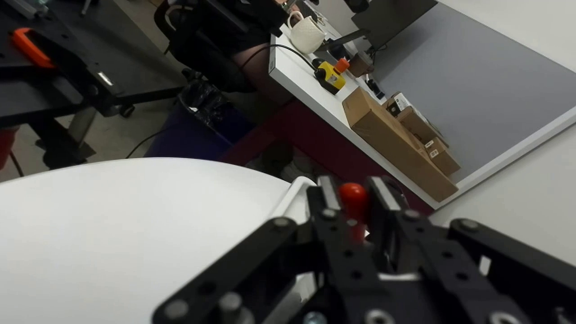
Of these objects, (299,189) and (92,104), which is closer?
(92,104)

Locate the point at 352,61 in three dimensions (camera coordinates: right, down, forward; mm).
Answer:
(325, -501, 1648)

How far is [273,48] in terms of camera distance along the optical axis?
40.56 inches

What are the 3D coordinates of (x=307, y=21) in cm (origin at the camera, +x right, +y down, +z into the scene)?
(6.9, -48.5, 114.0)

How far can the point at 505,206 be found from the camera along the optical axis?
982 millimetres

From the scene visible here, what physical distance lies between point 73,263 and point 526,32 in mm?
1625

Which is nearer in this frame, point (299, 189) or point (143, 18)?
point (299, 189)

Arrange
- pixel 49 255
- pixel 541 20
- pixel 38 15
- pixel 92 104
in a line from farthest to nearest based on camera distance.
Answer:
1. pixel 541 20
2. pixel 38 15
3. pixel 92 104
4. pixel 49 255

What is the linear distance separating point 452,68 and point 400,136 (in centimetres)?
76.0

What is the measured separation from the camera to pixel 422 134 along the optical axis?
4.081ft

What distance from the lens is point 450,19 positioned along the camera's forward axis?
1811 millimetres

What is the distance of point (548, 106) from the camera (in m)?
1.025

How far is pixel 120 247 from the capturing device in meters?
0.253

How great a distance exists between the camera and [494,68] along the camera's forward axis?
1.309m

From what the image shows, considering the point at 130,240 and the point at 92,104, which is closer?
the point at 130,240

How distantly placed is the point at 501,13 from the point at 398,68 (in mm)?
574

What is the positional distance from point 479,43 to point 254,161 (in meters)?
1.176

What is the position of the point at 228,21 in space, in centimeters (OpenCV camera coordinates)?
(-20.7, -49.4, 116.2)

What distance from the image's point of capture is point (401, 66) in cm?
193.9

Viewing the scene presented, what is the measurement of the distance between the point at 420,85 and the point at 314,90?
912mm

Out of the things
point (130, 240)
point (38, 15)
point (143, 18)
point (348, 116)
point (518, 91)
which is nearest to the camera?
point (130, 240)

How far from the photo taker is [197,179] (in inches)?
14.25

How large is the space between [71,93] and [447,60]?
66.33 inches
